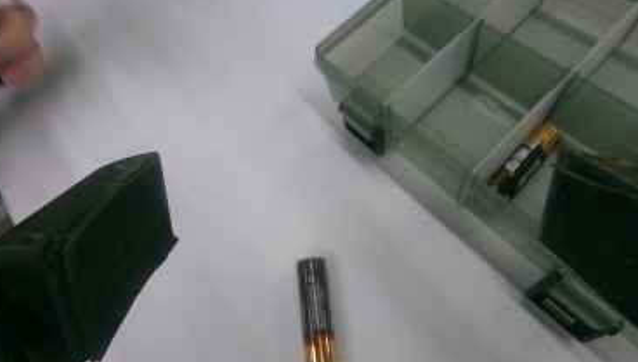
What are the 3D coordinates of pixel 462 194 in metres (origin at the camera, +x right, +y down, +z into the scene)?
(0.064, 0.006, 0.167)

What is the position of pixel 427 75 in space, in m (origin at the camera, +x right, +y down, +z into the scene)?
(0.050, -0.049, 0.173)

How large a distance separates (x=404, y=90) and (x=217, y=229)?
0.395 feet

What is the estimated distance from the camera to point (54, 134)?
10.05 inches

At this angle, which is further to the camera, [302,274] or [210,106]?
[210,106]

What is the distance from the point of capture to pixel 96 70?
0.886ft

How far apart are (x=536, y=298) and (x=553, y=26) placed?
0.15 m

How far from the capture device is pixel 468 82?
20.5cm

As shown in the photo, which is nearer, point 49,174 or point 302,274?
point 302,274

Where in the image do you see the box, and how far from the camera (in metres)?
[481, 77], 0.201 metres

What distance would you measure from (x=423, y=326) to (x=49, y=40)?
33.2 cm

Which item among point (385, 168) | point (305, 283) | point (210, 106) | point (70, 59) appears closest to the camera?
point (305, 283)

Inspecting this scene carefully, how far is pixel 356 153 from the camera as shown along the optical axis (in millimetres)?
204

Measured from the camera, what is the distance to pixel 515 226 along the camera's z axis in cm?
14.3

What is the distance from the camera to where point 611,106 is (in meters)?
0.15

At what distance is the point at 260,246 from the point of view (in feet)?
0.64

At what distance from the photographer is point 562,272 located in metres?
0.14

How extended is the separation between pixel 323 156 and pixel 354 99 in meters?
0.04
